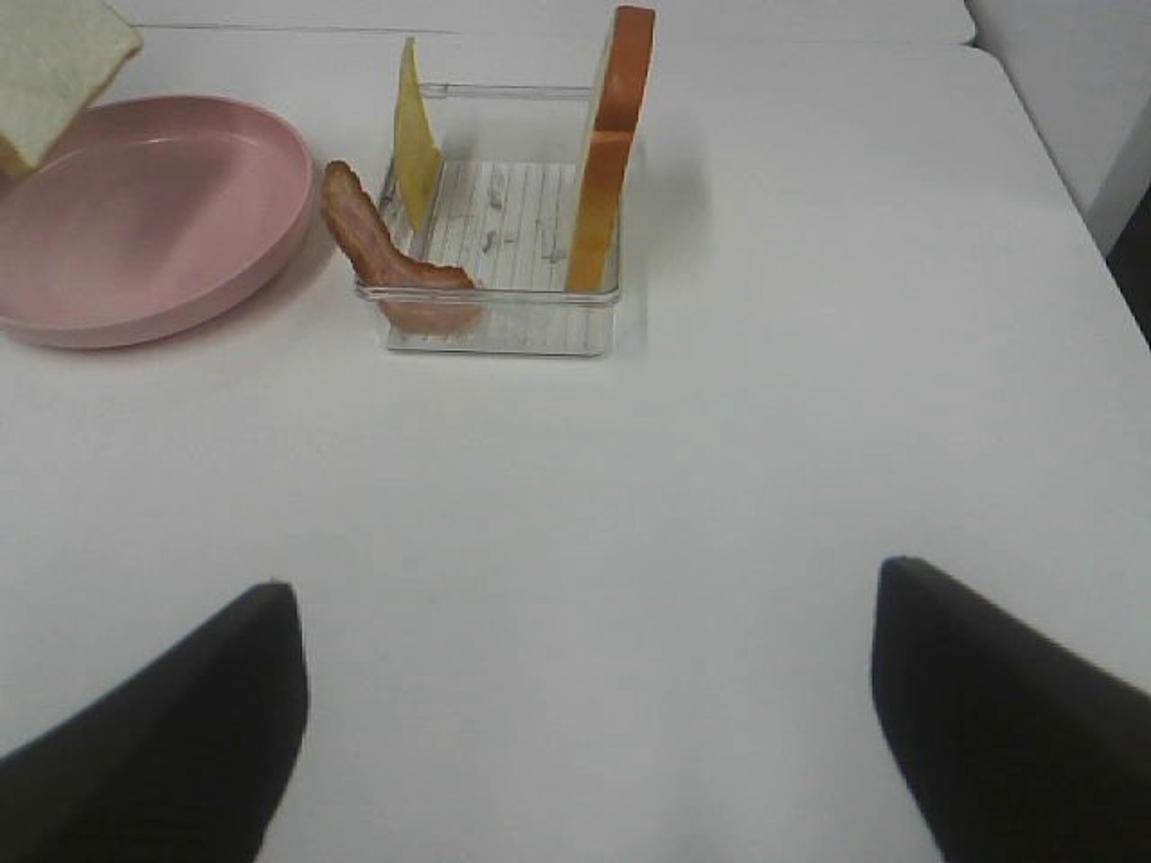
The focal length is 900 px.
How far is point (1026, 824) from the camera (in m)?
0.09
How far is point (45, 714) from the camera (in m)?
0.35
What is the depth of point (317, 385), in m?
0.46
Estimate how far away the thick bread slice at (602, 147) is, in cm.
42.0
